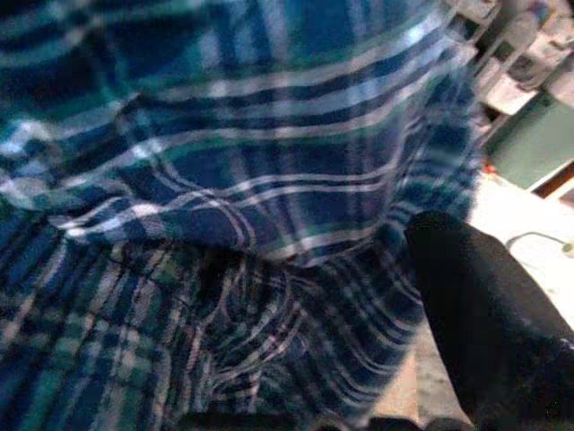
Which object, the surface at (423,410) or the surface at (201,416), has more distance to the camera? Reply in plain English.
Of the two, the surface at (423,410) and the surface at (201,416), the farther is the surface at (423,410).
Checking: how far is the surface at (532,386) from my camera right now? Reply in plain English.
The depth of the surface at (532,386) is 71 mm.
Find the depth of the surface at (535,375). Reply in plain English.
The surface at (535,375) appears at a camera distance of 70 mm.
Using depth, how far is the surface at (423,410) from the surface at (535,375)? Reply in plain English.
The 3D distance between the surface at (423,410) and the surface at (535,375) comes to 1023 mm.
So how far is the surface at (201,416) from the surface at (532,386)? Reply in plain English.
The surface at (201,416) and the surface at (532,386) are 63 mm apart.
